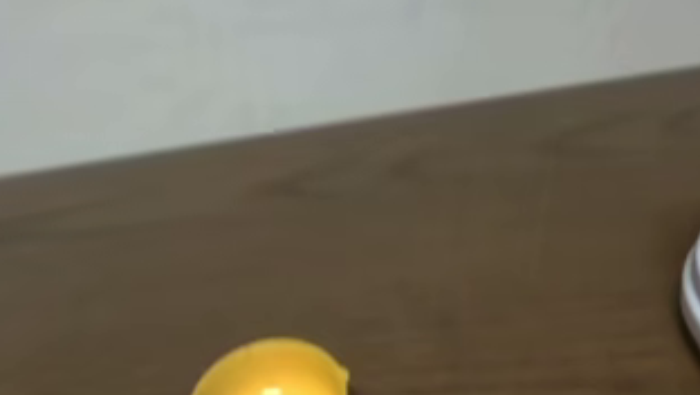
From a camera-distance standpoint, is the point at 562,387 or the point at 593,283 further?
the point at 593,283

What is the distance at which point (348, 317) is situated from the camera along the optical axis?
379 mm

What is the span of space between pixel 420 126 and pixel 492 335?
10.29 inches

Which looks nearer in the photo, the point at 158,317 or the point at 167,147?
the point at 158,317

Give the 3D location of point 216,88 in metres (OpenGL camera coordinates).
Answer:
(-0.103, 0.085, -0.594)

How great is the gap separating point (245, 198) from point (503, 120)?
20.7 centimetres

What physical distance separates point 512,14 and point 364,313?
0.308 meters

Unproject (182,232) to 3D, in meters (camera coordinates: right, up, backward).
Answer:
(-0.107, -0.023, -0.487)

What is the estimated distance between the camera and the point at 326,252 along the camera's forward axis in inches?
17.21

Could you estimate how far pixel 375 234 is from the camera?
0.447 m

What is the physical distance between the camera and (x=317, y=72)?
1.939ft

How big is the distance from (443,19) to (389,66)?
56 millimetres

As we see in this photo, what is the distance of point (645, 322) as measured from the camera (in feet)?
1.110

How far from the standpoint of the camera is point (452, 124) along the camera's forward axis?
0.571 metres

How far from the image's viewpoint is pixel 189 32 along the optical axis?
0.572m

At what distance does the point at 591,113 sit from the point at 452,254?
0.213 metres

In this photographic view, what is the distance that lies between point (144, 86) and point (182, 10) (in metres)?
0.069

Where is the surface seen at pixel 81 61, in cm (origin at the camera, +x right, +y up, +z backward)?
(-20.0, 10.1, -57.9)

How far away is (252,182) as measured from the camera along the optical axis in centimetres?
53.5

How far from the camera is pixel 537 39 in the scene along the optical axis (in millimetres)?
588

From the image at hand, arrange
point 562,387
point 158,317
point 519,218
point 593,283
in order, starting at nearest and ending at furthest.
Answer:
point 562,387, point 593,283, point 158,317, point 519,218

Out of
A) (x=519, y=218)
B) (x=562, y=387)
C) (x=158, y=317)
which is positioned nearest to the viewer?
(x=562, y=387)

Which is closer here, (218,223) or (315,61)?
(218,223)
